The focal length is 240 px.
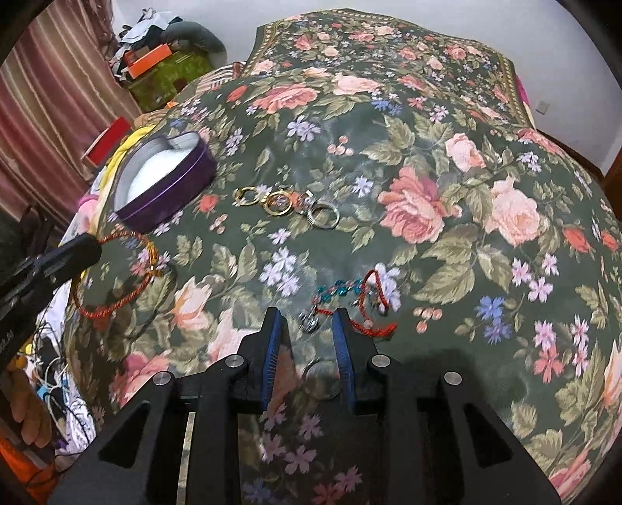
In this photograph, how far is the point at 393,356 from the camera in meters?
0.101

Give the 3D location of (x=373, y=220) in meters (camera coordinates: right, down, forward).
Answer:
(0.045, -0.024, 0.150)

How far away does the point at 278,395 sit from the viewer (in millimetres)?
107

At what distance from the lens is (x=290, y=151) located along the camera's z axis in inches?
6.88

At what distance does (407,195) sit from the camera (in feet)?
0.488

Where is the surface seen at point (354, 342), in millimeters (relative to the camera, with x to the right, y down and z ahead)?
(20, 34, 88)

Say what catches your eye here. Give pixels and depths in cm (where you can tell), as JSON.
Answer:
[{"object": "teal bead strand", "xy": [336, 291]}, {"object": "bedspread", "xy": [428, 155], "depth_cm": 14.8}, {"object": "red cord", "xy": [363, 302]}, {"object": "small silver charm", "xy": [309, 322], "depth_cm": 12.5}]

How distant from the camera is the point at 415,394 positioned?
2.38 inches

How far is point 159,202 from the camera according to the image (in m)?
0.164

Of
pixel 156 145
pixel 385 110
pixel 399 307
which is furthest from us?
pixel 156 145

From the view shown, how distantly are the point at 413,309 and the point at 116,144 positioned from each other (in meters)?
1.287

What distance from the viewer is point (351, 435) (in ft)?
0.281

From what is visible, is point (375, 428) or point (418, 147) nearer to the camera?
point (375, 428)

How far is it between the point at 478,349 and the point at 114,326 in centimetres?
22.4

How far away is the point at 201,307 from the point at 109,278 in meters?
0.102

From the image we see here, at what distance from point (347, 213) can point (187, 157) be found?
13.0 cm

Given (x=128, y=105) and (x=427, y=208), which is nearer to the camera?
(x=427, y=208)

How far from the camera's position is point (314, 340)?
4.73 inches
